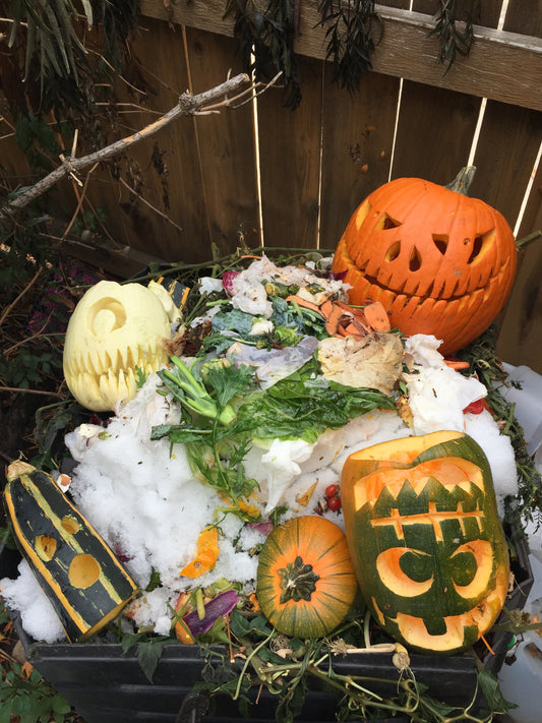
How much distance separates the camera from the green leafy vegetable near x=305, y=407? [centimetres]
104.3
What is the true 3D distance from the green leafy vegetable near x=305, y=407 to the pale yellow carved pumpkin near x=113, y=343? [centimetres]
31.8
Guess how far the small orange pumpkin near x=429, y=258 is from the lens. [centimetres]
114.9
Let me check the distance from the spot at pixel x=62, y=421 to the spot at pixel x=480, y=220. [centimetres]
75.1
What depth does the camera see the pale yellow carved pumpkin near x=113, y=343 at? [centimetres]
113.7
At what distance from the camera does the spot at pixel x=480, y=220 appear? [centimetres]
115.8
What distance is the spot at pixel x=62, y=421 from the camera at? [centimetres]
124.5
